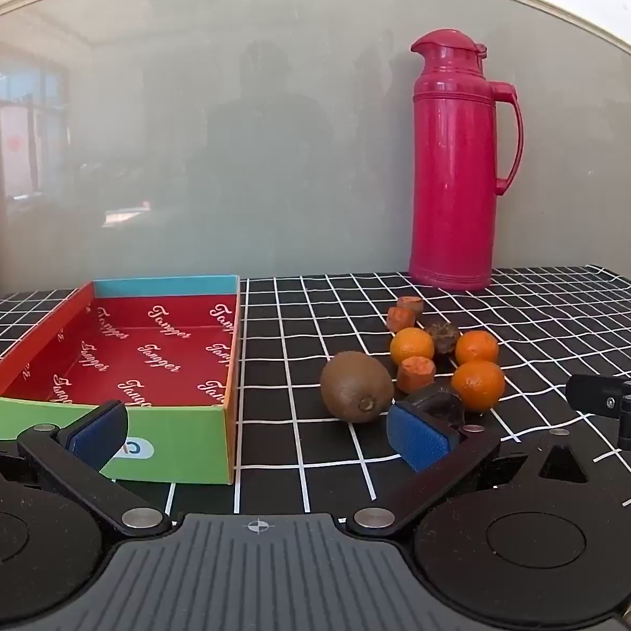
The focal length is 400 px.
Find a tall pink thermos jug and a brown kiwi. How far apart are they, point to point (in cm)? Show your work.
Tall pink thermos jug: pixel (455, 165), depth ≈ 46.3 cm
Brown kiwi: pixel (357, 386), depth ≈ 24.9 cm
Offset across the image ≈ 31.6 cm
Depth offset = 46.3 − 24.9 = 21.4 cm
Distance = √(offset across the image² + depth offset²) = √(31.6² + 21.4²) = 38.2 cm
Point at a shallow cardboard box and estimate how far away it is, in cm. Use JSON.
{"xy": [174, 420], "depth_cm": 19.2}
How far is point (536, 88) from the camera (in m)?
0.505
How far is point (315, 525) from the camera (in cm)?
6.0
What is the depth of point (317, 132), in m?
0.552
